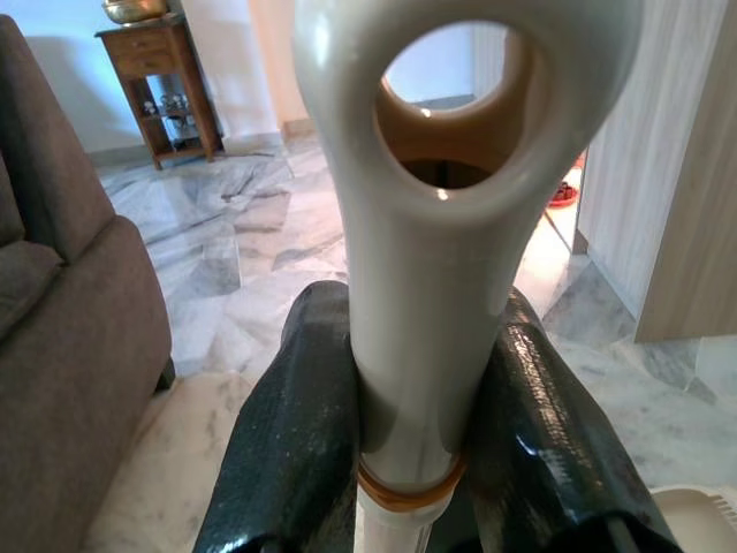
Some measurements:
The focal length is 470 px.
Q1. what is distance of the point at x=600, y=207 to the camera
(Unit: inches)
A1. Approx. 46.1 inches

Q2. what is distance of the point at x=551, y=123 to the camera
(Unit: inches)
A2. Approx. 2.4 inches

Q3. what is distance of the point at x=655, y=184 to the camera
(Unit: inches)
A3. Approx. 35.9 inches

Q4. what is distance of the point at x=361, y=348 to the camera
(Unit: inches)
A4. Approx. 2.7 inches

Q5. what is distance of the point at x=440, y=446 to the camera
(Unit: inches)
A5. Approx. 3.0 inches

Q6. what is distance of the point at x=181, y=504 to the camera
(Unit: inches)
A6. Approx. 35.4 inches

